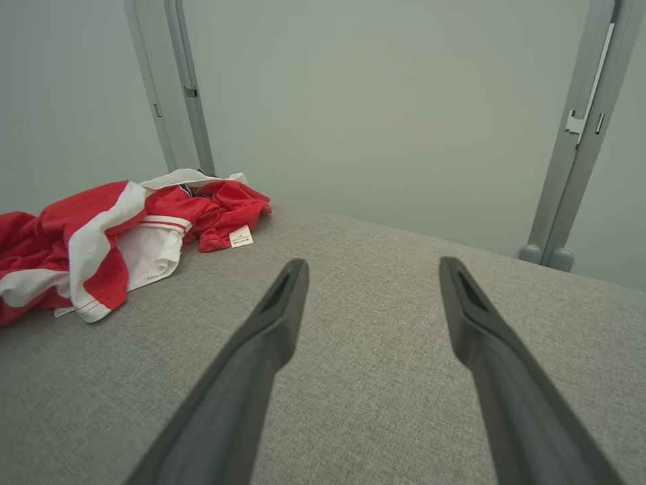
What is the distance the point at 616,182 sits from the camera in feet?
1.547

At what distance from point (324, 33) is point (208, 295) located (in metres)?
0.572

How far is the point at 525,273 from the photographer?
0.318 meters

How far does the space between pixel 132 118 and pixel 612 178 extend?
982 mm

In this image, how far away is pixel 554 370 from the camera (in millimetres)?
214

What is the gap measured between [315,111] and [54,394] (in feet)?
2.138

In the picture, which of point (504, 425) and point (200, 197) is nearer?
point (504, 425)

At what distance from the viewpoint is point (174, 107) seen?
0.892 m

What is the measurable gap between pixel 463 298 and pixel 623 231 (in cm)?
62.0

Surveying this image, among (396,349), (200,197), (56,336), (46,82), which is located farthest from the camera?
(46,82)

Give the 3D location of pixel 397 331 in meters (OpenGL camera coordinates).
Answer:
(0.059, -0.070, -0.255)

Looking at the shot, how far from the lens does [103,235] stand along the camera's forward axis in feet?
1.009

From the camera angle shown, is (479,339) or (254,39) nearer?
(479,339)

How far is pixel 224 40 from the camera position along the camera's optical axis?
78.4 cm

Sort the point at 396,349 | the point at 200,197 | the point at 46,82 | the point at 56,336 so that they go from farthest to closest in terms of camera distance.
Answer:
1. the point at 46,82
2. the point at 200,197
3. the point at 56,336
4. the point at 396,349

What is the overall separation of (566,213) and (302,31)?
616 mm

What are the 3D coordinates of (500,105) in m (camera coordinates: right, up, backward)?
(0.300, 0.232, -0.523)

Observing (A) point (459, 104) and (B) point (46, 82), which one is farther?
(B) point (46, 82)

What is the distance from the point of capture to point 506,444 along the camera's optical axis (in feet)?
0.190

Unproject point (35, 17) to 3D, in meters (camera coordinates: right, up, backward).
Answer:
(-0.519, 0.405, -0.619)

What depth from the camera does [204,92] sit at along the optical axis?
895mm

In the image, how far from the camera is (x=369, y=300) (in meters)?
0.291

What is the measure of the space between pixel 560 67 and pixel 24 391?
0.708m
